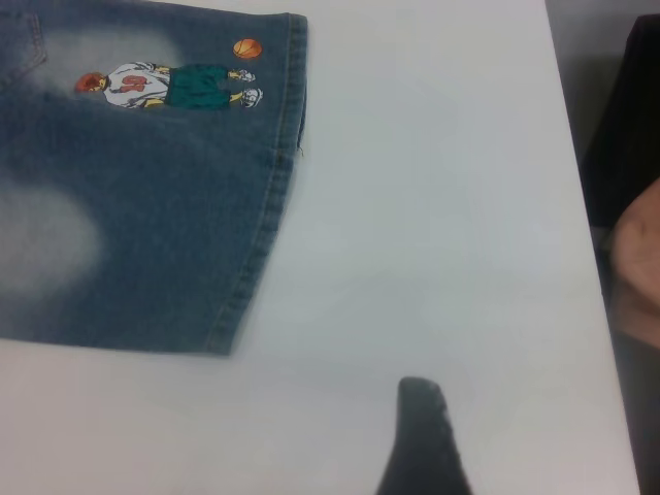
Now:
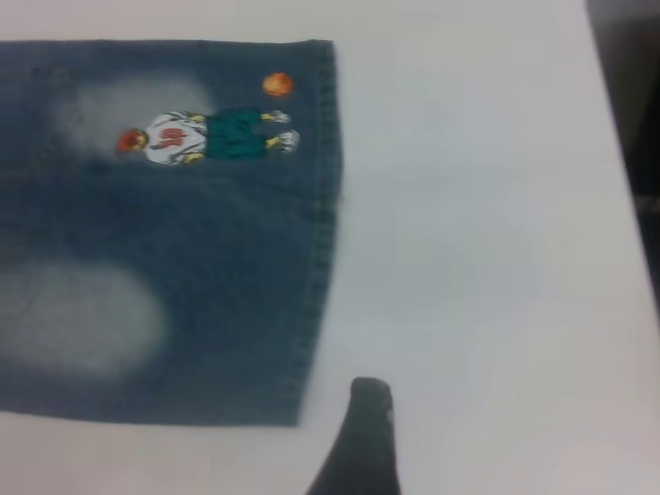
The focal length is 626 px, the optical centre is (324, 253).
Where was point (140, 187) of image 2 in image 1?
[94, 120]
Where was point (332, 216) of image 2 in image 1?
[289, 164]
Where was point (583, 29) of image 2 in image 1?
[546, 31]
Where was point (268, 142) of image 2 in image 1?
[232, 97]
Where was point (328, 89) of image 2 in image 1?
[297, 57]
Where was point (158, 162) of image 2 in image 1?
[116, 104]
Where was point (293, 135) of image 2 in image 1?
[258, 93]
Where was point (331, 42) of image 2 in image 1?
[305, 18]
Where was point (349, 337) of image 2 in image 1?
[293, 277]
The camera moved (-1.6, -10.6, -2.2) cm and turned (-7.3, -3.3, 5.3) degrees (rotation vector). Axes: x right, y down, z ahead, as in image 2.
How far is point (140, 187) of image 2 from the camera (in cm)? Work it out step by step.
Same point in image 1: (94, 120)
Lens distortion: small
Corrected for the turn = (94, 120) rotated by (7.3, 3.3, -5.3) degrees = (112, 58)
Shift in y = 58 − 187 = -129 px
Pixels from centre = 58 − 253 = -195 px
Depth = (focal length × move down − pixels from centre × move ahead) ÷ shift = (626 × (-10.6) − (-195) × (-2.2)) ÷ (-129) = (-6635.6 − 429) ÷ (-129) = -7064.6 ÷ (-129) = 54.8 cm
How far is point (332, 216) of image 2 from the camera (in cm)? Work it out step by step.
Same point in image 1: (289, 164)
Lens distortion: small
Corrected for the turn = (289, 164) rotated by (7.3, 3.3, -5.3) degrees = (313, 83)
Shift in y = 83 − 216 = -133 px
Pixels from centre = 83 − 253 = -170 px
Depth = (focal length × move down − pixels from centre × move ahead) ÷ shift = (626 × (-10.6) − (-170) × (-2.2)) ÷ (-133) = (-6635.6 − 374) ÷ (-133) = -7009.6 ÷ (-133) = 52.7 cm
